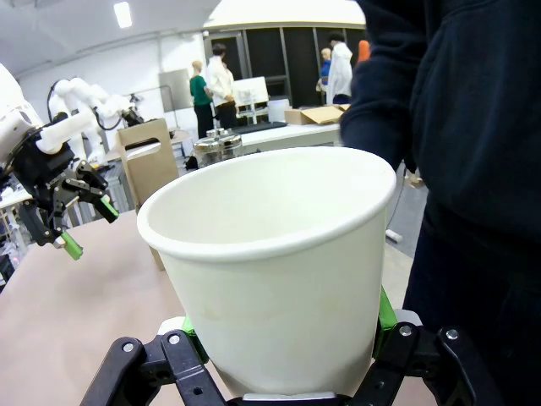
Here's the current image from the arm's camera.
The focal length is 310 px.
The camera sees the cup at 279,271 at a depth of 2.7 in.
The Euclidean distance from the spot at pixel 332,120 to the cup at 279,271 measures 65.4 in.
Measured point to point, the spot at pixel 58,283 and the spot at pixel 432,360 are 23.0 in apart.
The camera is separated from the spot at pixel 30,342 by 12.2 in.
Looking through the camera, the spot at pixel 261,150 is about 57.9 in away.
